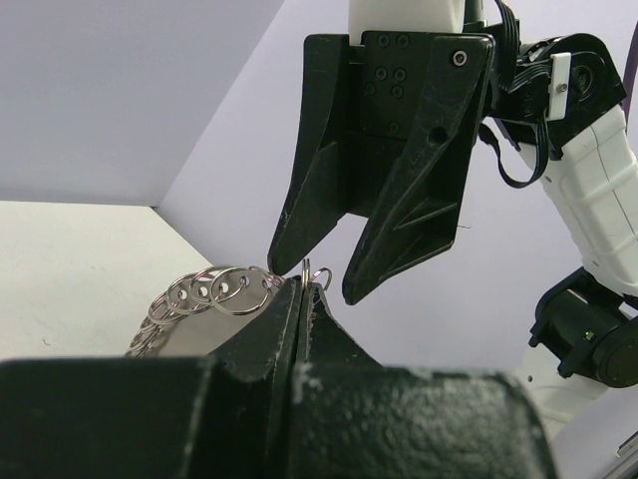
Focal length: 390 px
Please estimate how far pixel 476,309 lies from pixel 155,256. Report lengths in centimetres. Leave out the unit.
60.9

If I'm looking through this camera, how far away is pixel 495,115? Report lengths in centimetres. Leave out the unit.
27.2

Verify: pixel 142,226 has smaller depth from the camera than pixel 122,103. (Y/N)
N

